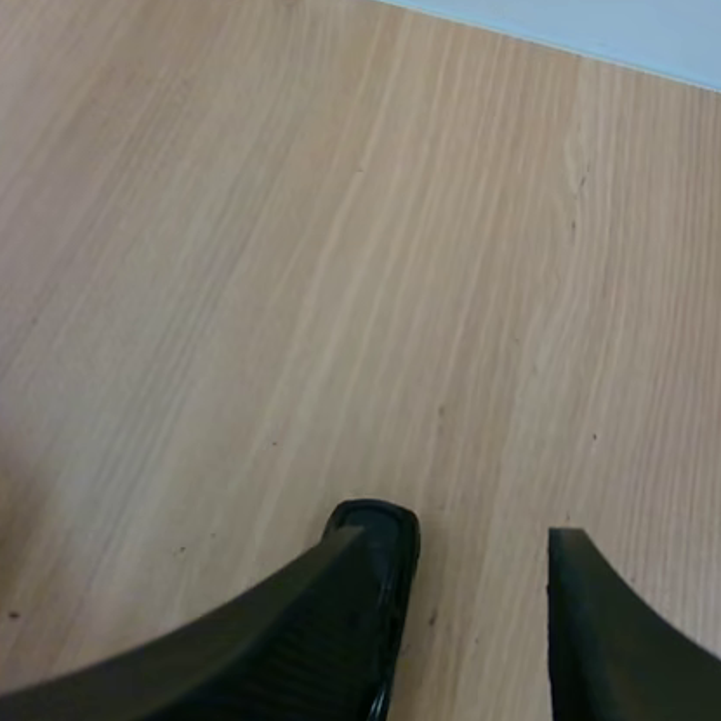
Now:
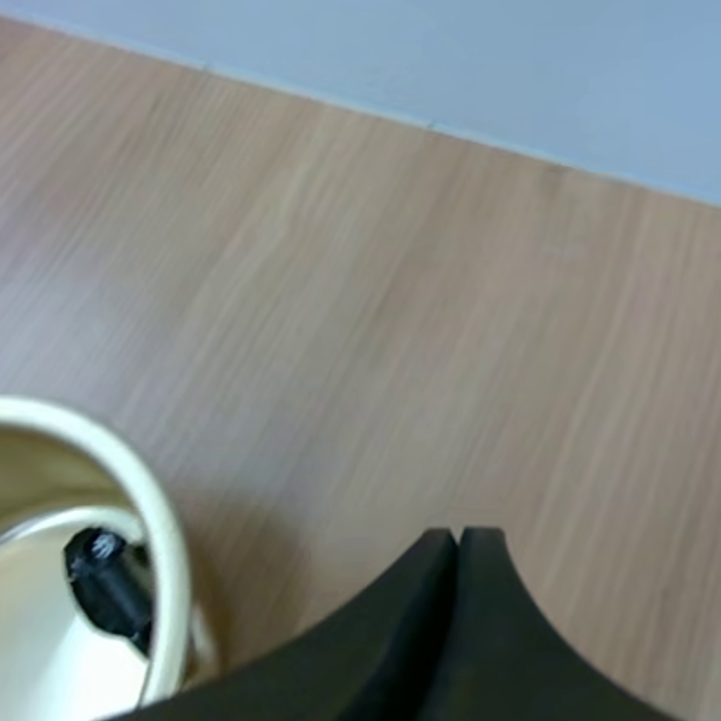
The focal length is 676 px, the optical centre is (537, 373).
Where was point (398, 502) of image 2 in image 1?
[106, 342]
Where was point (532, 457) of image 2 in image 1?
[279, 281]
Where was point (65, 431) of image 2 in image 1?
out of view
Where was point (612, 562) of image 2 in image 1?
[381, 383]
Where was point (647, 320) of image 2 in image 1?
[408, 137]
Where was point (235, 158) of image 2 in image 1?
out of view
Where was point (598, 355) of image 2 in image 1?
[354, 172]
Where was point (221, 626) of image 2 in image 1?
out of view
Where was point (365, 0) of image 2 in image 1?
out of view
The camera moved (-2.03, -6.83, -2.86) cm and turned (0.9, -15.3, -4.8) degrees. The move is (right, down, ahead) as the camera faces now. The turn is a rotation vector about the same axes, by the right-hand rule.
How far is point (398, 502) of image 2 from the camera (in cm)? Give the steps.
Match in image 1: (106, 342)
Lens distortion: small
With the camera's turn undone = (106, 342) rotated by (-0.9, 15.3, 4.8) degrees = (331, 331)
Disparity in y = 331 - 502 = -171 px
Pixels from centre = 331 - 373 = -42 px
Depth = (focal length * move down - pixels from centre * move ahead) / disparity = (676 * (-6.83) - (-42) * (-2.86)) / (-171) = (-4617.08 - 120.12) / (-171) = -4737.2 / (-171) = 27.7 cm
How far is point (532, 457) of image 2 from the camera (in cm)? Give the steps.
Match in image 1: (279, 281)
Lens distortion: small
With the camera's turn undone = (279, 281) rotated by (-0.9, 15.3, 4.8) degrees = (478, 284)
Disparity in y = 284 - 457 = -173 px
Pixels from centre = 284 - 373 = -89 px
Depth = (focal length * move down - pixels from centre * move ahead) / disparity = (676 * (-6.83) - (-89) * (-2.86)) / (-173) = (-4617.08 - 254.54) / (-173) = -4871.62 / (-173) = 28.2 cm
